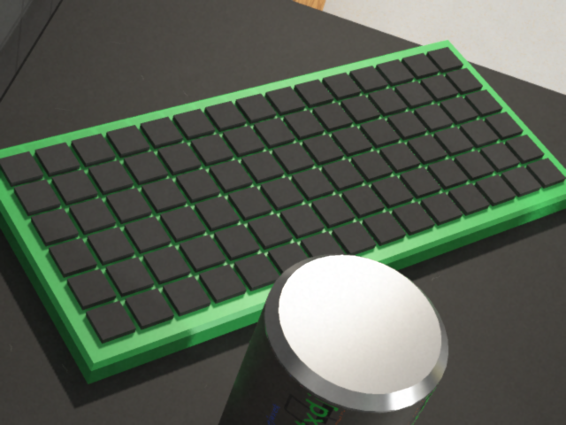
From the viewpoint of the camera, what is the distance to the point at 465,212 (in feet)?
1.988

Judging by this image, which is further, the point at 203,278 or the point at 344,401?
the point at 203,278

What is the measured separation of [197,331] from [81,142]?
0.385 ft

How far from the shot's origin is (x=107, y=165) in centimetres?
56.5

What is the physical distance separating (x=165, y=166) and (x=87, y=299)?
9.5 cm

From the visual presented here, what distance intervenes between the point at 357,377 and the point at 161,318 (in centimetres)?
14.9

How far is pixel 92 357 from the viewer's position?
1.624 ft

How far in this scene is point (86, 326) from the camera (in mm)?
504

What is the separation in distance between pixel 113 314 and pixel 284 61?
225mm

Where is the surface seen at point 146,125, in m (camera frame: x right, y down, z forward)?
(-0.069, -0.044, 0.589)

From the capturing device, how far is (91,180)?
0.560 metres

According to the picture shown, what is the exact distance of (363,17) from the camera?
1.904 meters

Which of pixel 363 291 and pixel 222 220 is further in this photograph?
pixel 222 220

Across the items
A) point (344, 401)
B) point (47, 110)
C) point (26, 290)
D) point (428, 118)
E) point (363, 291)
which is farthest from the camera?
point (428, 118)

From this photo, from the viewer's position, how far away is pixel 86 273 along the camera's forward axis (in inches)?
20.45

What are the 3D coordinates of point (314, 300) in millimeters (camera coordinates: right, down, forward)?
(11, 30, 403)

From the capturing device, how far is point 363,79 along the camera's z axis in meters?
0.655

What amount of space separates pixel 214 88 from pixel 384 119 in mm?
95

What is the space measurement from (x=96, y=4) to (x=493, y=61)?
1328mm

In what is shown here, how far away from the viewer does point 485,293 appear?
1.948 feet

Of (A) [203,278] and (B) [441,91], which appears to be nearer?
(A) [203,278]

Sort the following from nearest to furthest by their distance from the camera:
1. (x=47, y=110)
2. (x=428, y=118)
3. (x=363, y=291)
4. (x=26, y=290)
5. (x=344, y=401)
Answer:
(x=344, y=401) < (x=363, y=291) < (x=26, y=290) < (x=47, y=110) < (x=428, y=118)

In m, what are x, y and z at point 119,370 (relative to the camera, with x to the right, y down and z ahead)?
(-0.070, 0.068, 0.506)
